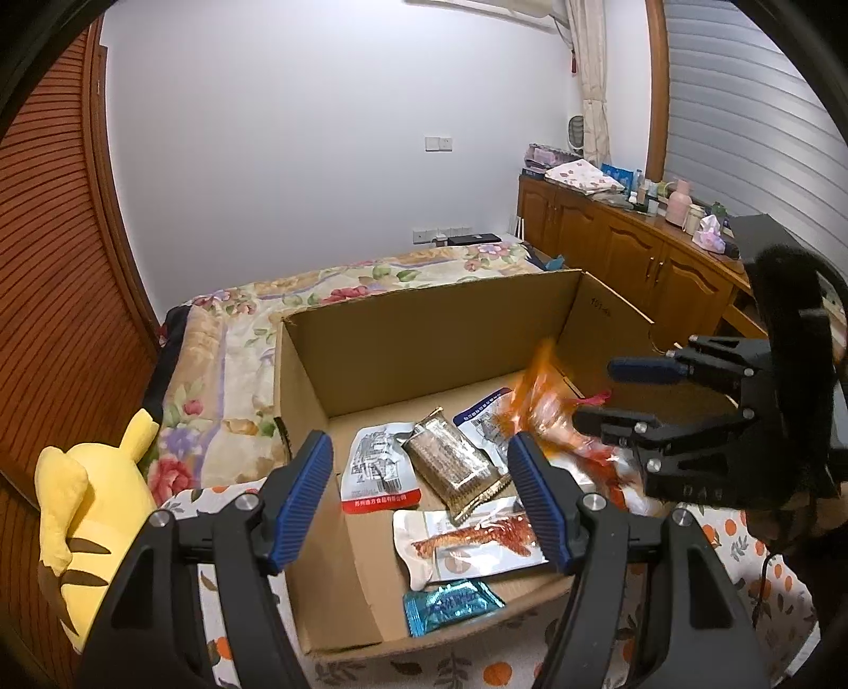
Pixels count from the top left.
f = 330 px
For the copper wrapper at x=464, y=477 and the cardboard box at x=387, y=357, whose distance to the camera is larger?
the cardboard box
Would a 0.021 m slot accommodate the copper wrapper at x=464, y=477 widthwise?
no
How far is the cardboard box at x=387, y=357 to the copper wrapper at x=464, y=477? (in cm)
approx. 12.6 cm
